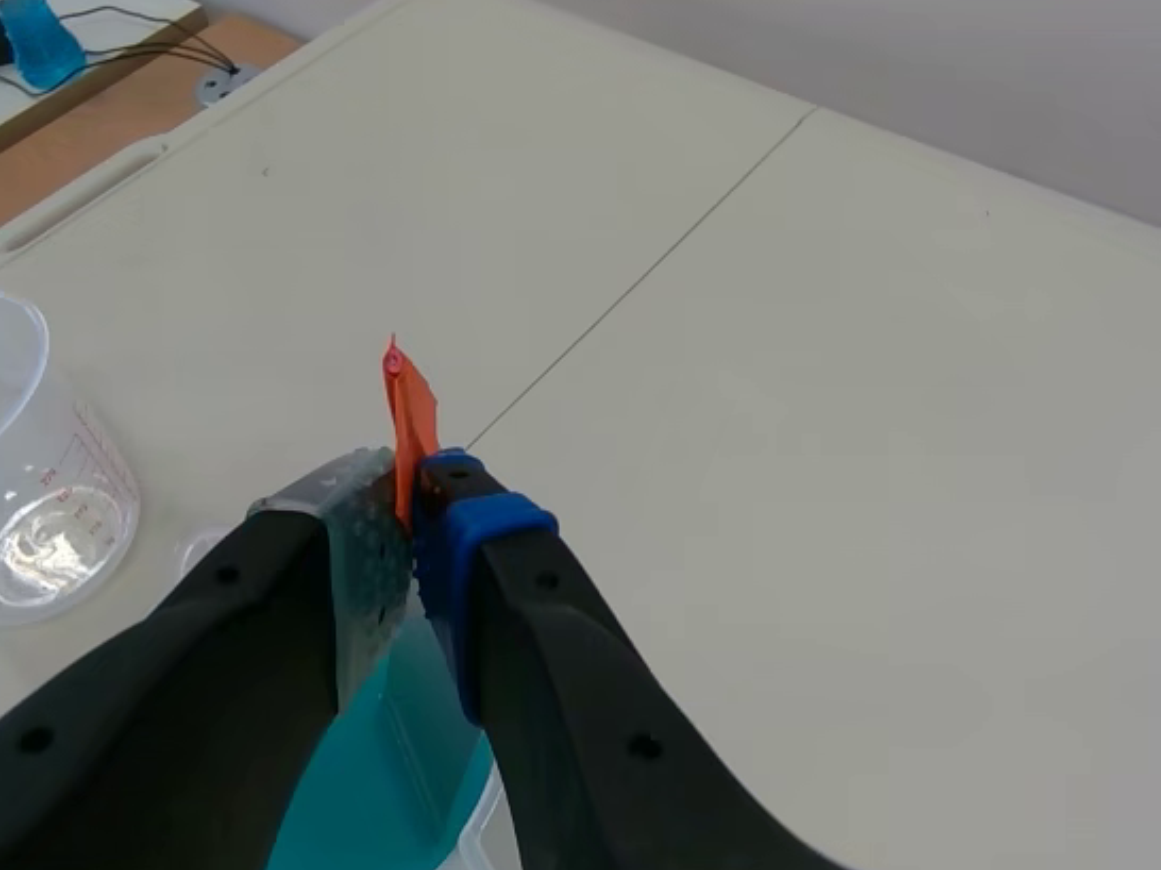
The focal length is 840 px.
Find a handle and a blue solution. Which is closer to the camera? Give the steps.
Handle: at (124, 164), depth ≈ 46.1 cm
Blue solution: at (47, 54), depth ≈ 86.0 cm
Comparison: 46.1 < 86.0
Closer to the camera: handle
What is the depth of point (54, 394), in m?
0.249
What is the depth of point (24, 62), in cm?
86.2
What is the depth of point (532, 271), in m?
0.377
